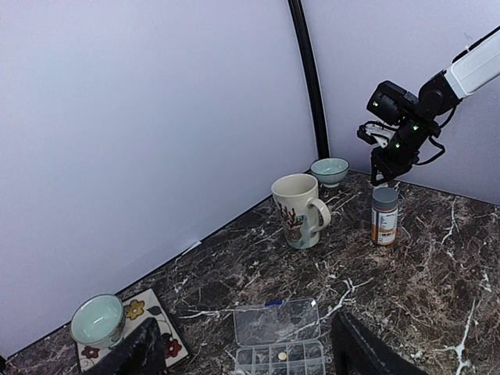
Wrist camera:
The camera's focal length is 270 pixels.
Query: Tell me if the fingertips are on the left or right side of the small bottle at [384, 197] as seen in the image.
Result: left
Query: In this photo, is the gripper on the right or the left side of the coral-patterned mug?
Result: left
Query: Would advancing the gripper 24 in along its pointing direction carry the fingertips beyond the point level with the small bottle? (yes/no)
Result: yes
